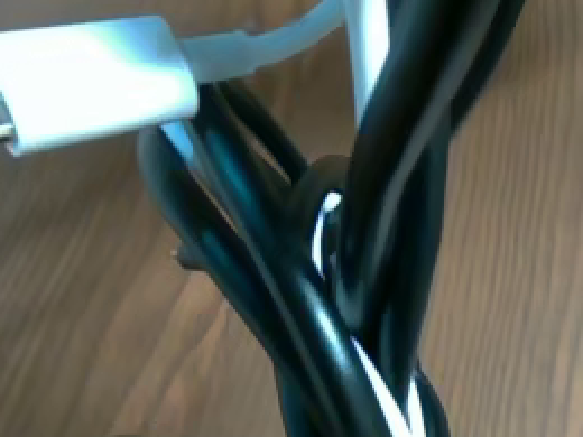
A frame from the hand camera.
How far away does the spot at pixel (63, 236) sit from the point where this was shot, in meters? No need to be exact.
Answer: Roughly 0.38 meters from the viewpoint.
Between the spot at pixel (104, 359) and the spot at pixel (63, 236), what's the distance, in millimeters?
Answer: 74 millimeters or so.
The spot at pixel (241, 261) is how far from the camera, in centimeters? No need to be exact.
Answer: The depth is 8 centimeters.
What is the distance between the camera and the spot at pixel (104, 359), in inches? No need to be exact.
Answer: Around 13 inches.
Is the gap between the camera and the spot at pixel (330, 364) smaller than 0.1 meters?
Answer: Yes.
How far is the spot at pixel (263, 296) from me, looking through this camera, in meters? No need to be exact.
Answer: Somewhere near 0.08 meters.
